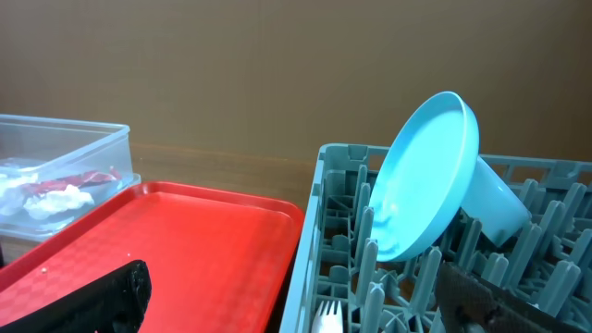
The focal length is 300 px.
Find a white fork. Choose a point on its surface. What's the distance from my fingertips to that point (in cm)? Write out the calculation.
Where the fingertips would meet: at (292, 275), depth: about 9.5 cm
White fork: at (326, 318), depth: about 24.5 cm
Ahead = object depth - fingertip depth = 24.5 - 9.5 = 15.0 cm
Right of the fingertips: about 2.7 cm
Down from the fingertips: about 9.1 cm
Distance = sqrt(ahead^2 + right^2 + down^2) = sqrt(15.0^2 + 2.7^2 + 9.1^2) = 17.8 cm
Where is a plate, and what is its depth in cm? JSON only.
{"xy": [425, 176], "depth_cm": 31.7}
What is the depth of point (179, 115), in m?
0.667
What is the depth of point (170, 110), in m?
0.668
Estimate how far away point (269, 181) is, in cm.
55.4
